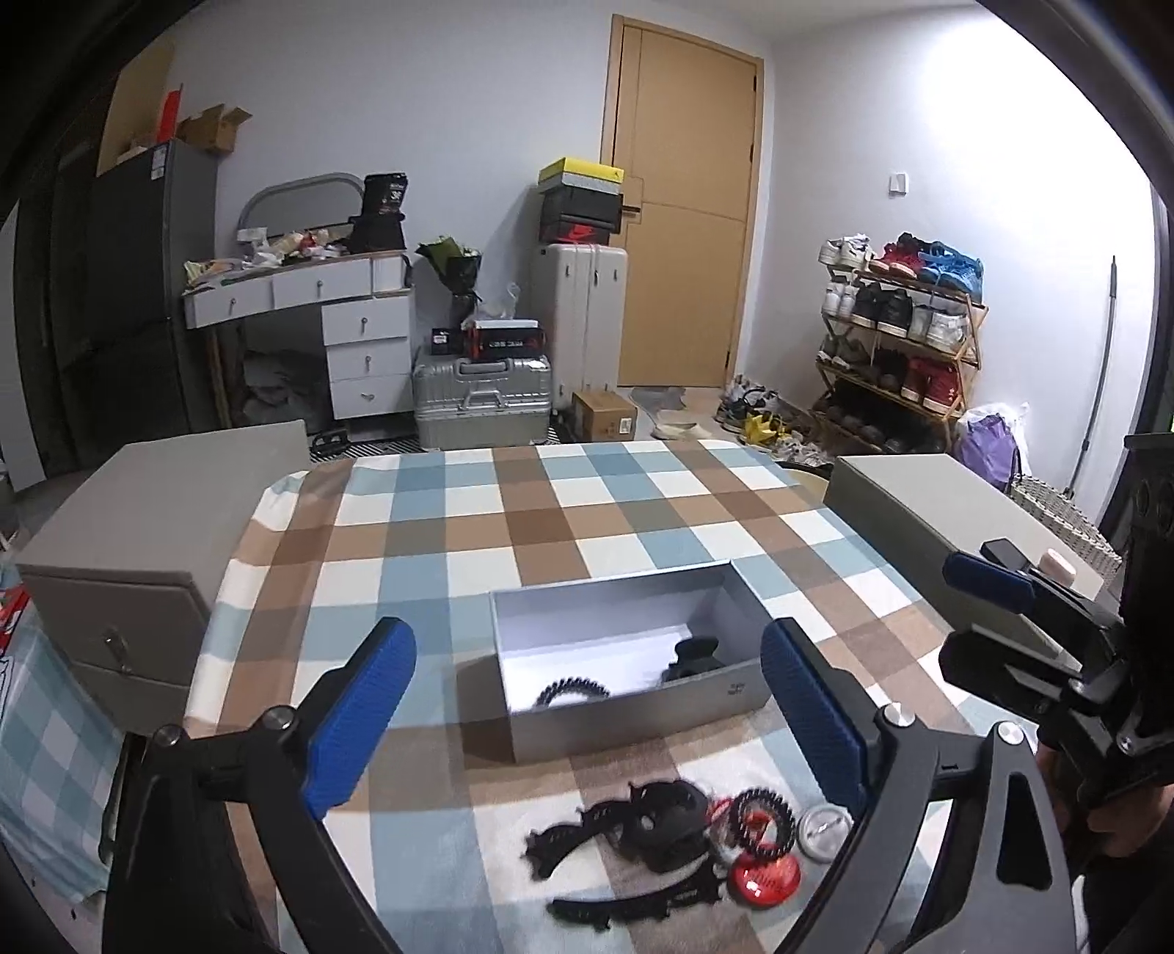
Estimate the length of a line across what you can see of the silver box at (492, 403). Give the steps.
Real span ≈ 47.4 cm
Edges: (414, 403), (551, 403)
Apparent span = 551 - 414 = 137 px
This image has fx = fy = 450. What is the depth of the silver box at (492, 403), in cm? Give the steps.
Distance from the camera = focal length * real span / apparent span = 450 * 47.4 / 137 = 155.7 cm
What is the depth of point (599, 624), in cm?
32.6
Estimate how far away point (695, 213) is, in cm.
197.0
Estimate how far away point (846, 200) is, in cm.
148.1
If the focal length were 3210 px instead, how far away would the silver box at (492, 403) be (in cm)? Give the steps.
Distance from the camera = focal length * real span / apparent span = 3210 * 47.4 / 137 = 1110.6 cm
